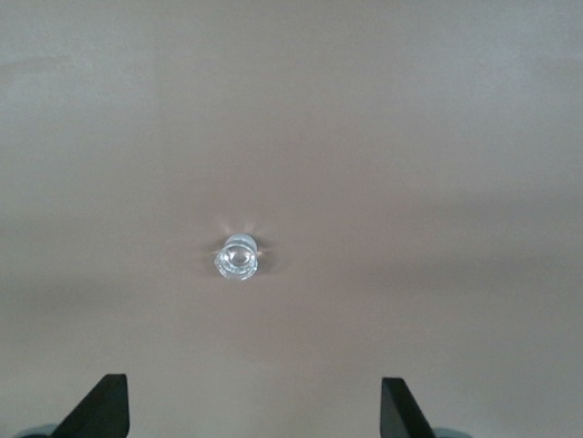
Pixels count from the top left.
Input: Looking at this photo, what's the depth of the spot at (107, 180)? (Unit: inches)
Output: The depth is 21.8 in.
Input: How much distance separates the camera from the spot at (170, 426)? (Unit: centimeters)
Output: About 64.5 cm from the camera.
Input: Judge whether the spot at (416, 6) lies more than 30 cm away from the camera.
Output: yes
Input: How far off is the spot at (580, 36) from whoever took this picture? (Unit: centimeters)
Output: Close to 53.2 cm.
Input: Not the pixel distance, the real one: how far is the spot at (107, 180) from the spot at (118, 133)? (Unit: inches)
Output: 2.5 in
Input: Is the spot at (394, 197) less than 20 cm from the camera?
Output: no
